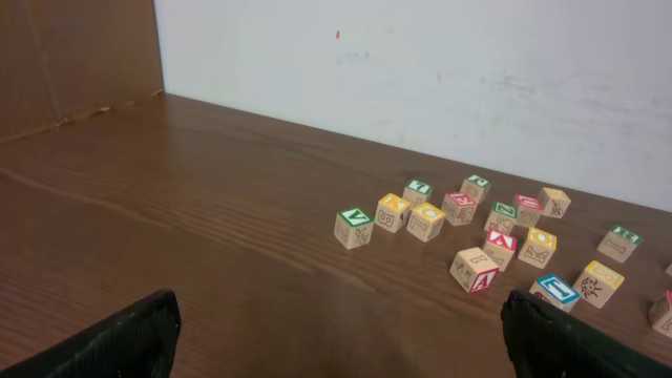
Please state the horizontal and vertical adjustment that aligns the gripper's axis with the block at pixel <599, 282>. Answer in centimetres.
The gripper should go 25.7 centimetres right and 15.7 centimetres down.
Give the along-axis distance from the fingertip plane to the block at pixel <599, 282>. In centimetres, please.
It's 18.8 centimetres.
